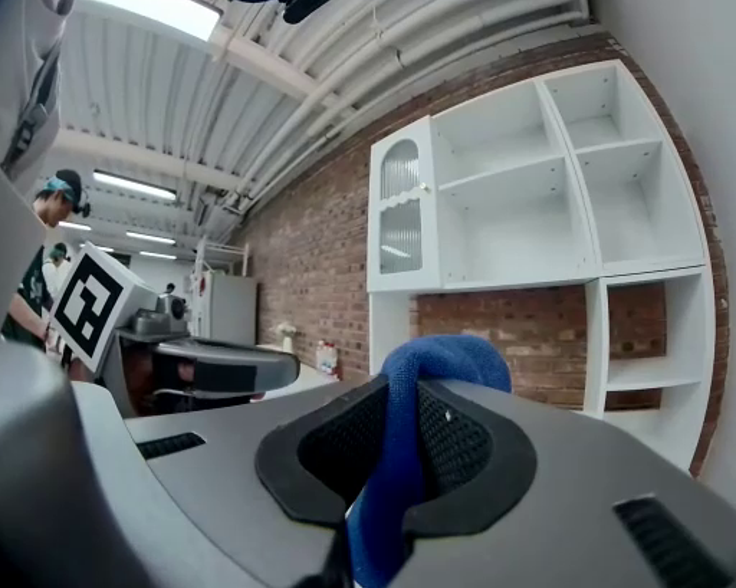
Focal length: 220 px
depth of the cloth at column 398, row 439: 9.8 centimeters.
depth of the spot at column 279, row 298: 209.2 centimeters.
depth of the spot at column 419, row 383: 9.7 centimeters.
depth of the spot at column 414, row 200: 65.3 centimeters.
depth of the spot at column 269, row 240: 242.6 centimeters.
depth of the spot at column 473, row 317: 80.8 centimeters.
